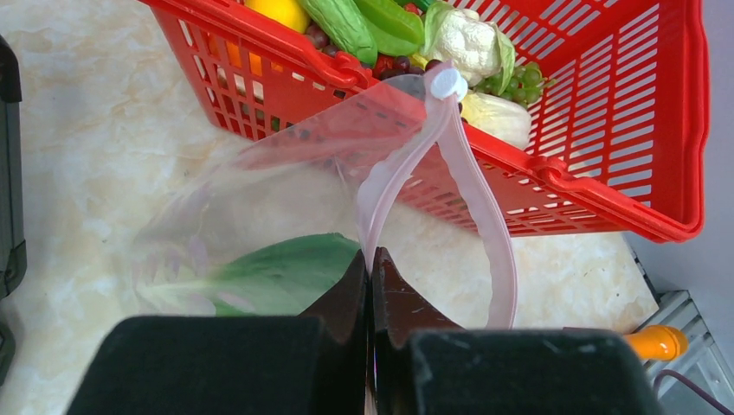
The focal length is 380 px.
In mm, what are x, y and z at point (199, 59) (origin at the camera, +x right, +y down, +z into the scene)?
(-132, -113, 281)

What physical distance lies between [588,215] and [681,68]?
17.1cm

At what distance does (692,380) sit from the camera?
0.567 metres

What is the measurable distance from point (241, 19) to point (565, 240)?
0.526 metres

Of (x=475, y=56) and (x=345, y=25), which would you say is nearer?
(x=345, y=25)

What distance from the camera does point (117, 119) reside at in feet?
1.290

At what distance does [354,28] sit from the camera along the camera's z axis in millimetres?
378

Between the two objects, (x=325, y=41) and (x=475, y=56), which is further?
(x=475, y=56)

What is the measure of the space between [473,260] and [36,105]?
0.518 meters

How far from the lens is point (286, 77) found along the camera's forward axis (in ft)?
0.858

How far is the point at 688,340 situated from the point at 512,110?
47.7 cm

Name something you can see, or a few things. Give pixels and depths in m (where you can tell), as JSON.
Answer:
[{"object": "orange handle", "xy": [658, 341], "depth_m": 0.516}, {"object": "white slider", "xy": [447, 84]}]

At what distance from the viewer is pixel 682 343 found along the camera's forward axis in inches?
20.56

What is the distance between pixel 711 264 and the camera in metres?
0.559

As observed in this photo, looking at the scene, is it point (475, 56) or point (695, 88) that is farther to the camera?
point (475, 56)

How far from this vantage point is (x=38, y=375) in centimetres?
32.5

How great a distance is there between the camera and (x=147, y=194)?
0.386 metres

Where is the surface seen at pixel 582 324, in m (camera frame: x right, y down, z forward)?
(0.300, 0.167, 0.530)
